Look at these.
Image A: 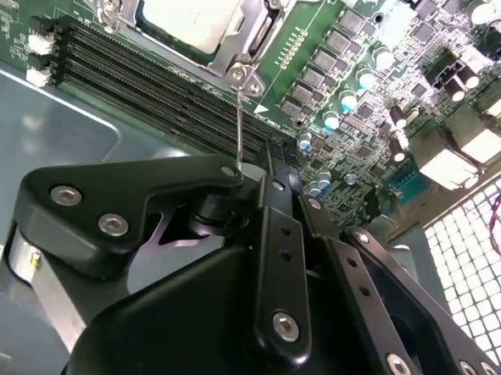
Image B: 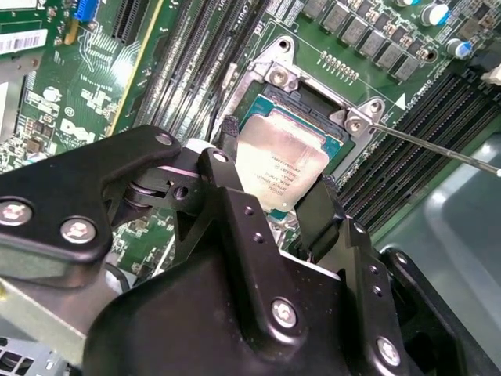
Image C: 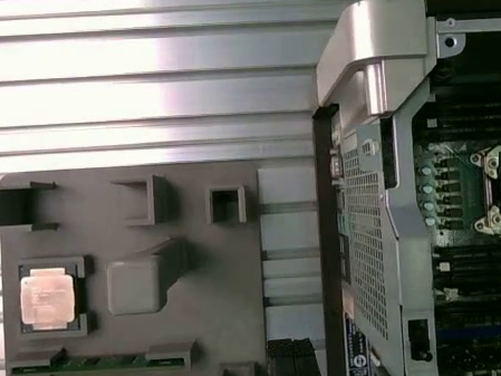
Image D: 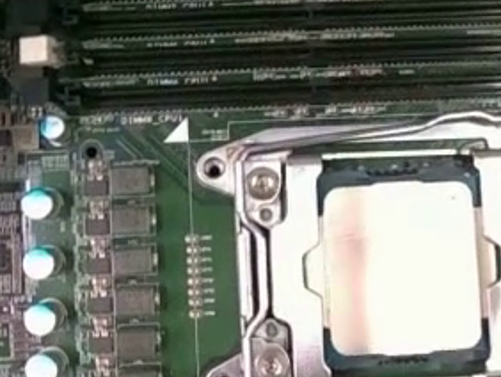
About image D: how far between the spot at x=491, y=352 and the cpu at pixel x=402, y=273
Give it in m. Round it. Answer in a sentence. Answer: The Euclidean distance from the spot at x=491, y=352 to the cpu at pixel x=402, y=273 measures 0.03 metres.
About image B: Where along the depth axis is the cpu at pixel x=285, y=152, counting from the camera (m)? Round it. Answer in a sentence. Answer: The distance between the lens and the cpu at pixel x=285, y=152 is 0.14 metres.
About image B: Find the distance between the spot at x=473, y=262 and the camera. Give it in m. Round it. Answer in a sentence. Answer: The photo places the spot at x=473, y=262 at a depth of 0.14 metres.
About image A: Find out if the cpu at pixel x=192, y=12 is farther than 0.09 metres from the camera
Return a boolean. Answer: True
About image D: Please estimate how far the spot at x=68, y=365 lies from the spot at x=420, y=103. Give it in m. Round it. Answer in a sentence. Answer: The actual distance between the spot at x=68, y=365 and the spot at x=420, y=103 is close to 0.11 metres.
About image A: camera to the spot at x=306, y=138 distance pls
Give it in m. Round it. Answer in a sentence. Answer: Measured from the camera, the spot at x=306, y=138 is 0.19 metres away.
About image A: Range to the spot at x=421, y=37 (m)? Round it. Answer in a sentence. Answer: Along the camera's viewing axis, the spot at x=421, y=37 is 0.16 metres out.
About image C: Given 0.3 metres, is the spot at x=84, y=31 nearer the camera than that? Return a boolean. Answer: False
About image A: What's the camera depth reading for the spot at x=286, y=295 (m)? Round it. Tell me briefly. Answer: The depth of the spot at x=286, y=295 is 0.07 metres.
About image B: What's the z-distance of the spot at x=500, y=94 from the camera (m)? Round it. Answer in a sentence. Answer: The range from the camera to the spot at x=500, y=94 is 0.14 metres.
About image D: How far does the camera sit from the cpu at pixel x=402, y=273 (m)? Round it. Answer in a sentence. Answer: Relative to the camera, the cpu at pixel x=402, y=273 sits at a depth of 0.18 metres.
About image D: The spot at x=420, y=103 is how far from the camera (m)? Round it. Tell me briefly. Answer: The spot at x=420, y=103 is at a depth of 0.19 metres.
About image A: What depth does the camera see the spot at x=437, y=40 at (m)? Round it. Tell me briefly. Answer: The spot at x=437, y=40 sits 0.16 metres from the camera.
